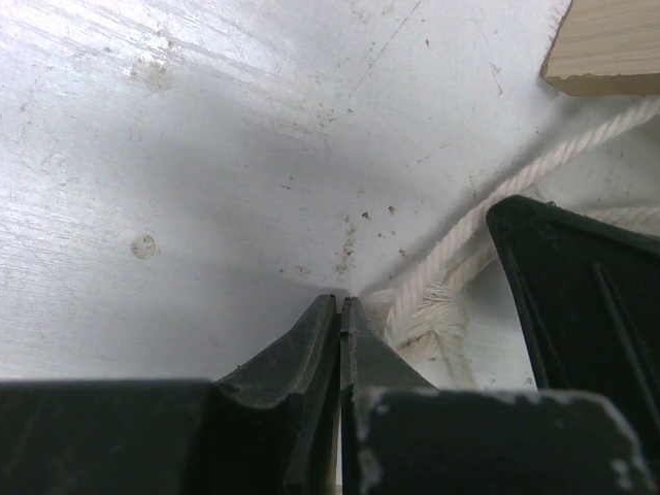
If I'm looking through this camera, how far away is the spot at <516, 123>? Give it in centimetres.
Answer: about 15.4 cm
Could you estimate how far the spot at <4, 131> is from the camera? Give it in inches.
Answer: about 4.4 in
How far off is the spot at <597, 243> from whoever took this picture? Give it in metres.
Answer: about 0.116 m
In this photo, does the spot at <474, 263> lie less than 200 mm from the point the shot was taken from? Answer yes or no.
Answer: yes
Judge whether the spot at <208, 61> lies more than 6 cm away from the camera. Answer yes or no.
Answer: yes
